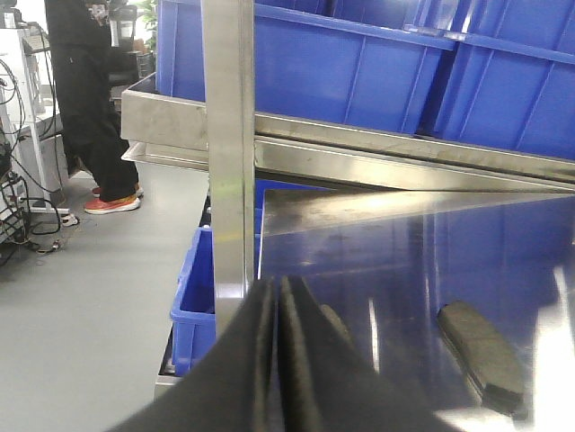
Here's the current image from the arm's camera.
**How far are the point at (234, 64) and the point at (172, 118) from each other?
A: 131 mm B: 27 mm C: 46 mm D: 78 mm**
A

**depth from camera for the point at (52, 163)
A: 2315 mm B: 4269 mm C: 1255 mm**
A

**How far is the point at (138, 310) beyond the point at (234, 64) as seen from the camera?
A: 1917 mm B: 604 mm C: 1076 mm D: 339 mm**
C

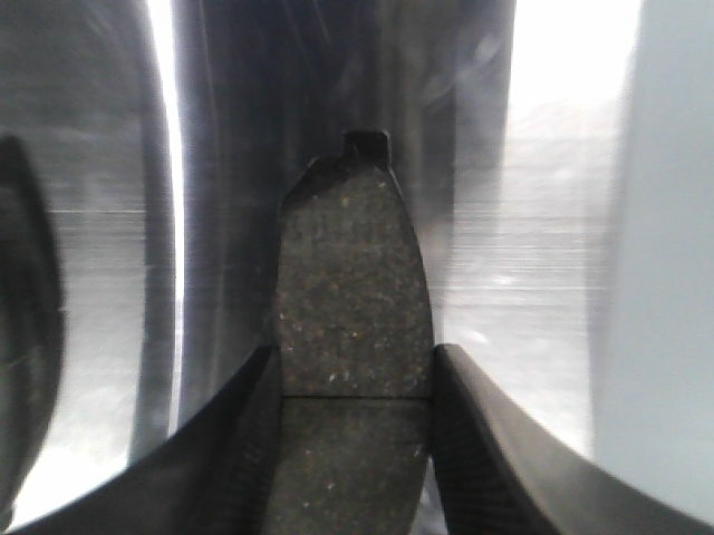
**How far are the point at (377, 28) and the point at (115, 516) from each other?
A: 94 mm B: 131 mm C: 48 mm D: 67 mm**
B

**depth from camera for the point at (115, 516)
A: 43 mm B: 62 mm**
B

**How far is the point at (391, 127) beyond the point at (542, 477) as seen from the camera?
A: 56 mm B: 85 mm**
B

